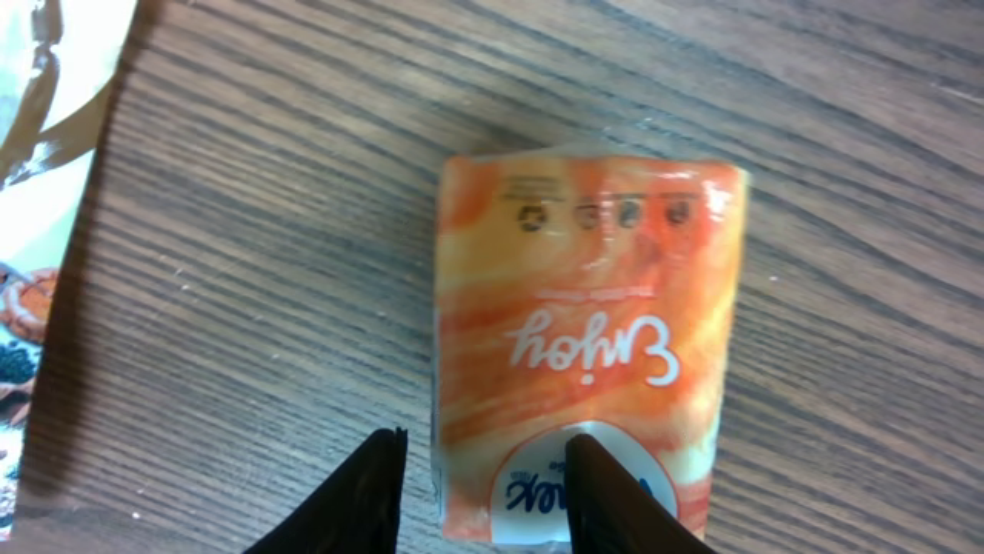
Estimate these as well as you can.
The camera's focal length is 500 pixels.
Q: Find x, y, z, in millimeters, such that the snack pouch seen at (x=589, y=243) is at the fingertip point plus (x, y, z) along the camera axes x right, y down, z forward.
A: (18, -40, -10)
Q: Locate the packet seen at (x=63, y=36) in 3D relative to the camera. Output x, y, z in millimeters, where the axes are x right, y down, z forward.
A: (-84, -47, 98)
